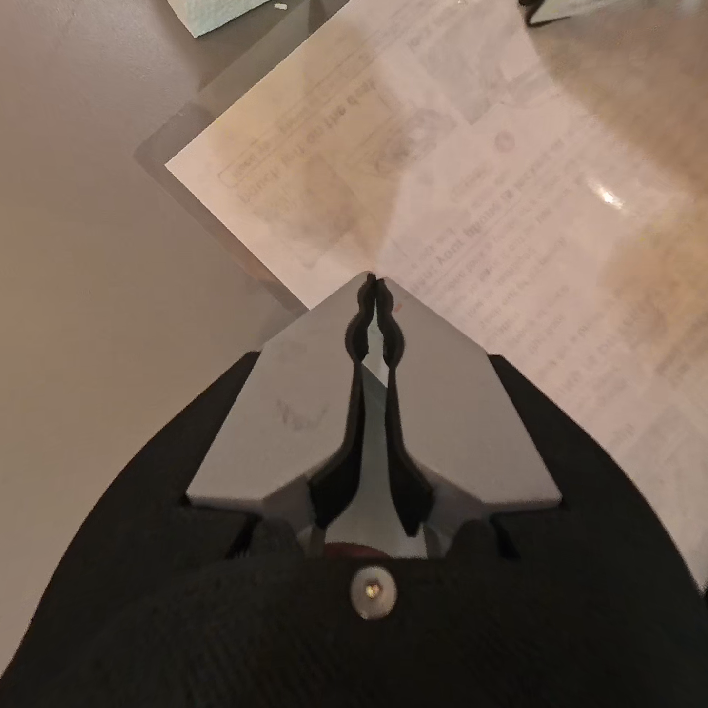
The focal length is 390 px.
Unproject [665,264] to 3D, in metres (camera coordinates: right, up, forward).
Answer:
(0.134, 0.040, 0.158)

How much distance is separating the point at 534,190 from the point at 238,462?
14.9cm

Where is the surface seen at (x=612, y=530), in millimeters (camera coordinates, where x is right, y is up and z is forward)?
(40, -26, 61)

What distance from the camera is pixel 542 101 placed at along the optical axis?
146 millimetres

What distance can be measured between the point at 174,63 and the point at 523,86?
0.132 meters

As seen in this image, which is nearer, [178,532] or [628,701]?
[628,701]

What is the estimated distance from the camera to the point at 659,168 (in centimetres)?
15.3

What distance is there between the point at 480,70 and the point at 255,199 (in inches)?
4.03

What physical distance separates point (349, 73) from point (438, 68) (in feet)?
0.116

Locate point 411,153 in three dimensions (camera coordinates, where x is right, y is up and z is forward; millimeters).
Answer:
(23, 79, 145)

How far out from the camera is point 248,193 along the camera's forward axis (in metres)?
0.140

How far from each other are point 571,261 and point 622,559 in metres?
0.130

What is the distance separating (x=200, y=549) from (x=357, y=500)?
106 millimetres

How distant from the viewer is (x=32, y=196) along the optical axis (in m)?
0.131

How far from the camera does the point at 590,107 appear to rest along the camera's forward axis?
14.8 cm

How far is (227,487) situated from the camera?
7.0cm

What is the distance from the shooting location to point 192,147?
5.33 inches

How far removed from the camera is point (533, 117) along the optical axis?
0.147 m

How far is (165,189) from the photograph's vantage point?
136mm
